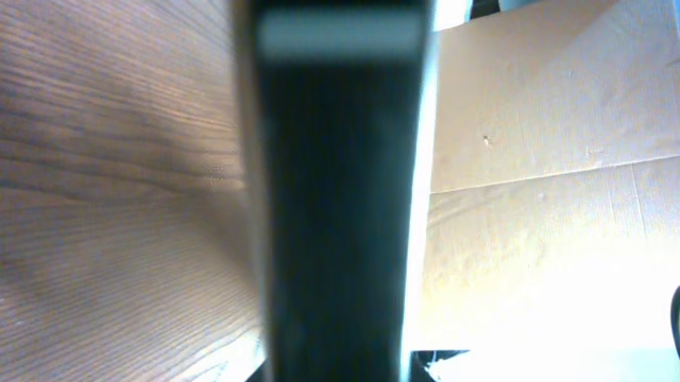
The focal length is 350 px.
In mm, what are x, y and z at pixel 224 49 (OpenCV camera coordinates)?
(-159, -192, 463)

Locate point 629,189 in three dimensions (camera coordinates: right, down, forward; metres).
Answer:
(0.653, -0.006, 0.776)

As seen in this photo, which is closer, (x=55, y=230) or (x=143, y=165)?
(x=55, y=230)

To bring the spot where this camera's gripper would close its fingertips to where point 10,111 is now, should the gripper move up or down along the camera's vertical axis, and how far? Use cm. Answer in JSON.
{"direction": "up", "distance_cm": 8.4}

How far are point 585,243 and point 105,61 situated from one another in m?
0.962

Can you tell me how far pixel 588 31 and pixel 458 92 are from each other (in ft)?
1.009

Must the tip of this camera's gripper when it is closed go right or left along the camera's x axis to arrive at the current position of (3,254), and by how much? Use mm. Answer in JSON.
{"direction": "left", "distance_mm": 199}

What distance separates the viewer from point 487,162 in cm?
86.1

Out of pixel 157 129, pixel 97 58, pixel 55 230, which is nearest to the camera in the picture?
pixel 55 230

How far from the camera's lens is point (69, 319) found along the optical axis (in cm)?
23.0

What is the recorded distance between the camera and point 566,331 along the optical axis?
2.725 feet

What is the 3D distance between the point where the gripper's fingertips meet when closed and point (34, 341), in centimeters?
22.8

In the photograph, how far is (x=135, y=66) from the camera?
1.032 ft

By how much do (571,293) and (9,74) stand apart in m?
1.024

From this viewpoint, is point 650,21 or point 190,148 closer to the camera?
point 190,148

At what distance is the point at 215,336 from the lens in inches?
14.26

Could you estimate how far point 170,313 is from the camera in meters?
0.312

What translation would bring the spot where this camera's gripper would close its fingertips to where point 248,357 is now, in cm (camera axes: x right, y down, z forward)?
(-11.2, 16.4, 31.6)

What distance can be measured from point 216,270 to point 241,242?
59 mm

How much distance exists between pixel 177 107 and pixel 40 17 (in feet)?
0.428

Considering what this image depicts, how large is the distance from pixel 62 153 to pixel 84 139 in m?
0.022

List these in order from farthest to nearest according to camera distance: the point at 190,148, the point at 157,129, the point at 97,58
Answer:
the point at 190,148
the point at 157,129
the point at 97,58

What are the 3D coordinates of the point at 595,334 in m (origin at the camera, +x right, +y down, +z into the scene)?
(0.601, 0.340, 0.811)

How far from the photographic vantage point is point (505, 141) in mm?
846

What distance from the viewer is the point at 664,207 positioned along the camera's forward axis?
75.9 centimetres

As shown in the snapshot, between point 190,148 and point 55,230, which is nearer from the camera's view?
point 55,230

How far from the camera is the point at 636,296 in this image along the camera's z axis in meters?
0.781
